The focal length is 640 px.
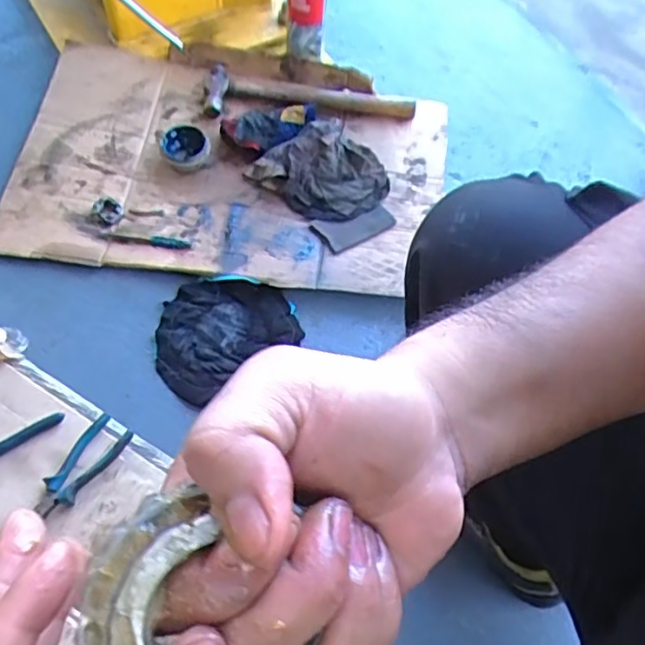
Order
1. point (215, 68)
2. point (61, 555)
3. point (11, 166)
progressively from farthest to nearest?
1. point (215, 68)
2. point (11, 166)
3. point (61, 555)

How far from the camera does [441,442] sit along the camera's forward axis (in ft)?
0.72

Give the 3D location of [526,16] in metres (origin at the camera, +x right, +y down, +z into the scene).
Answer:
(0.426, -0.638, 1.327)

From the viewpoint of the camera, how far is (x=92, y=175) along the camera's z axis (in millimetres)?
1000

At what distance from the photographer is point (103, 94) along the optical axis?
42.47 inches

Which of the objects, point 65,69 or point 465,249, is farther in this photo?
point 65,69

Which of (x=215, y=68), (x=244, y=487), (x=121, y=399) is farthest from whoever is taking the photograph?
(x=215, y=68)

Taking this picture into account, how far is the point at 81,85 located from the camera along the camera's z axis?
107.4cm

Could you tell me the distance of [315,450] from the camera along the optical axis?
181 millimetres

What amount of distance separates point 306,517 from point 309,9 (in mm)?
1046

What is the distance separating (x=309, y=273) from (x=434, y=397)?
680 millimetres

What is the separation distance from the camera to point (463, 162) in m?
1.05

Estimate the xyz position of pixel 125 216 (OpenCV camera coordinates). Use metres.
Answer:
(-0.293, -0.158, 0.945)

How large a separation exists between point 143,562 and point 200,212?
0.84 metres

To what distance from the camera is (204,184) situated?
0.99 m

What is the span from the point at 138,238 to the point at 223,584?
824 mm

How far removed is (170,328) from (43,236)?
0.26 m

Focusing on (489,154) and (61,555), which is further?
(489,154)

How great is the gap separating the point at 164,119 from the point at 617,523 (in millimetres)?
937

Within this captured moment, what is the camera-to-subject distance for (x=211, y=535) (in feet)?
0.57

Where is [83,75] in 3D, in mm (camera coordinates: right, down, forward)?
(-407, -422, 1085)

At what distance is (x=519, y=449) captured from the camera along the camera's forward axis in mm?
248

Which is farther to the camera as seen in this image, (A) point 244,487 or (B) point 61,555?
(B) point 61,555
